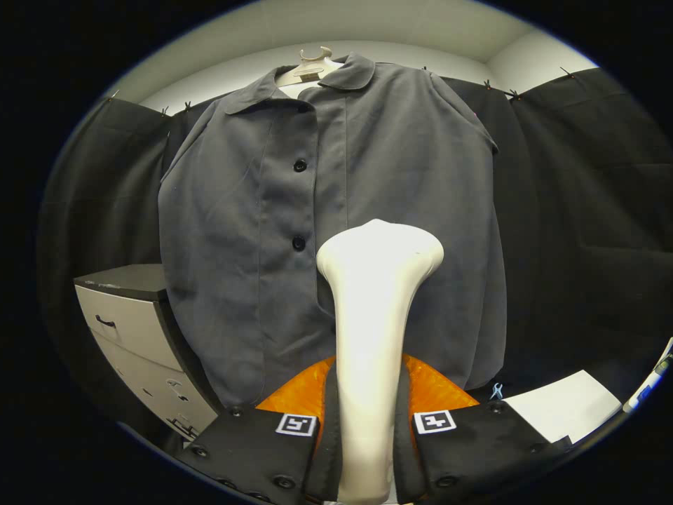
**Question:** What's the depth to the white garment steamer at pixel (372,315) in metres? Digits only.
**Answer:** 0.122

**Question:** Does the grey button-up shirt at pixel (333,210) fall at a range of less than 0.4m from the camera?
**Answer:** yep

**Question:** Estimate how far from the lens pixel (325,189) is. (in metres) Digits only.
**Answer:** 0.242

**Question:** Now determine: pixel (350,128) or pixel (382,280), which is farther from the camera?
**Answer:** pixel (350,128)

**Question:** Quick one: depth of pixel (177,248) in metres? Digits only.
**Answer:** 0.256

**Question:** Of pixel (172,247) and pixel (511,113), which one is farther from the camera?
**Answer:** pixel (511,113)

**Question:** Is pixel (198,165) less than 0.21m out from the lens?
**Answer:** nope

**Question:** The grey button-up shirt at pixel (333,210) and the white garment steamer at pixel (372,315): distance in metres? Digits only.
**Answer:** 0.153

